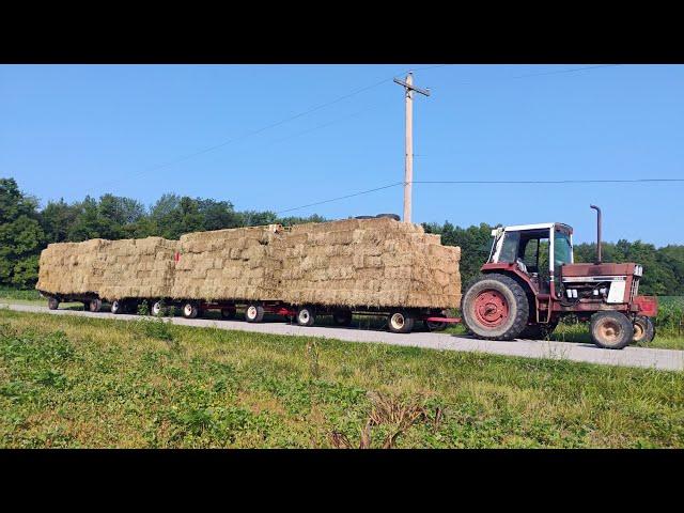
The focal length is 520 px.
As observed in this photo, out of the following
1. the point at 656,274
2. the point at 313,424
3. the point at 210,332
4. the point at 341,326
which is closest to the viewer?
the point at 313,424

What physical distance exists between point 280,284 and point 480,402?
14.9 m

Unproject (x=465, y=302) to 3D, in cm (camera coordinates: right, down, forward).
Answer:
(327, 123, 1377)

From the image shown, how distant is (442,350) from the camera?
10.2 m

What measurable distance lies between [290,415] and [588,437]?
111 inches

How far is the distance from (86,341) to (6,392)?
5.39 metres

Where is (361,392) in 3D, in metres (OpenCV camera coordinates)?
(0.23, 1.62, 6.17)

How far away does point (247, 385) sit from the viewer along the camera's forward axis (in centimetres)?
667

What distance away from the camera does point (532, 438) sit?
465 cm

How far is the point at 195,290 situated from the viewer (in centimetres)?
2206

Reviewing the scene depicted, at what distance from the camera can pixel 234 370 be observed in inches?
305

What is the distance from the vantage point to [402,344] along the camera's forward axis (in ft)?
38.3

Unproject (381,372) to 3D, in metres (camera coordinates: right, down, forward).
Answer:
(0.59, 1.75, 7.84)

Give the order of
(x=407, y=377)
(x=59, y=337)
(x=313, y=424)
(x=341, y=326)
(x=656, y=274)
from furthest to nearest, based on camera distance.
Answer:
(x=656, y=274) > (x=341, y=326) > (x=59, y=337) > (x=407, y=377) > (x=313, y=424)

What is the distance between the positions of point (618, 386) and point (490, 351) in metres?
3.93

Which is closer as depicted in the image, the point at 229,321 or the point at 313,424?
the point at 313,424

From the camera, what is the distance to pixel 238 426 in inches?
186

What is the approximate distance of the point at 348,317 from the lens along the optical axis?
1908 cm

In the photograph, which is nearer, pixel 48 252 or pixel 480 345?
pixel 480 345

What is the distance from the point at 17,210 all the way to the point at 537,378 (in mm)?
63671

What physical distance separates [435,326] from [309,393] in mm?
11657

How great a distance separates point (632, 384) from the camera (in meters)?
6.79

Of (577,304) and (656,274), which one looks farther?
(656,274)
